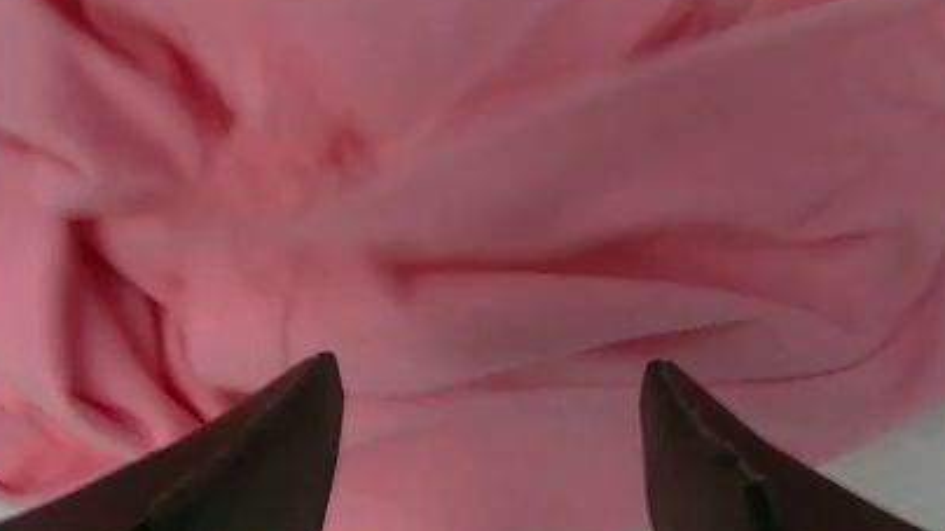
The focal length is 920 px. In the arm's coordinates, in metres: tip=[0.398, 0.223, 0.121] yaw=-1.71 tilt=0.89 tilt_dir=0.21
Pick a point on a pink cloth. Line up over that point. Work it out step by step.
Pink cloth: pixel (796, 78)
Spot straight below the gripper: (609, 336)
Offset right in the picture ≈ 0.039 m
Offset up in the picture ≈ 0.057 m
Picture right, in the arm's axes = (cos(yaw), sin(yaw)) = (cos(-1.71), sin(-1.71)) = (-0.139, -0.990)
Picture up, in the arm's axes = (-sin(yaw), cos(yaw)) = (0.990, -0.139)
Move = offset right * picture right + offset up * picture up = 0.039 * (-0.139, -0.990) + 0.057 * (0.990, -0.139) = (0.051, -0.047) m
Target = tip + move = (0.398, 0.223) + (0.051, -0.047) = (0.449, 0.176) m
Length of the move = sqrt(0.051^2 + (-0.047)^2) = 0.069 m
Already lined up (within 0.02 m)? 0.069 >= 0.02, so no
